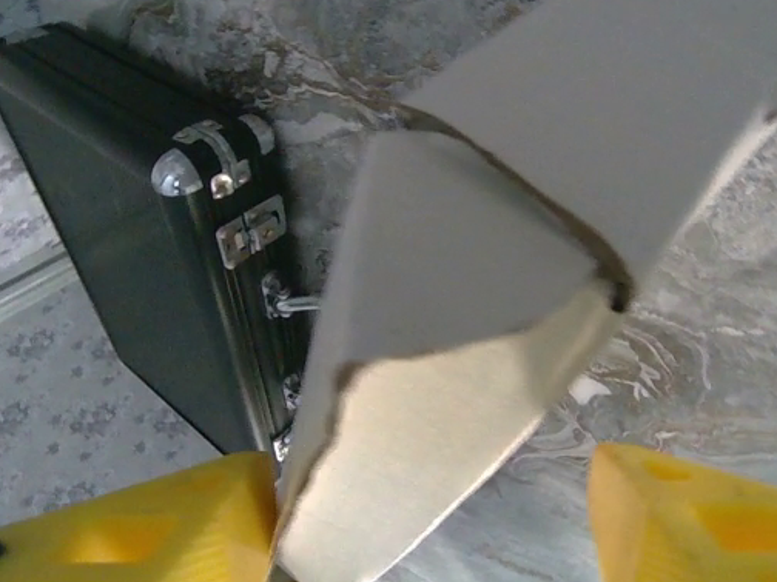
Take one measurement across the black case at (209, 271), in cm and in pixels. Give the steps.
Actual span ~ 27.9 cm
Endpoints: (90, 32), (286, 425)
Span in the image = sqrt((286 - 90)**2 + (425 - 32)**2) = 439 px
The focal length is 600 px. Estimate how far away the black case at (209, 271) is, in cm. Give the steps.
Depth = focal length * actual span / span in the image = 600 * 27.9 / 439 = 38.1 cm
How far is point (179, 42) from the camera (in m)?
0.322
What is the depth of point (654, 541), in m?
0.066
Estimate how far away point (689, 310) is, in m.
0.205
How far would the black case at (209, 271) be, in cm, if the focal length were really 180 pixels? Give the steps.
Depth = focal length * actual span / span in the image = 180 * 27.9 / 439 = 11.4 cm
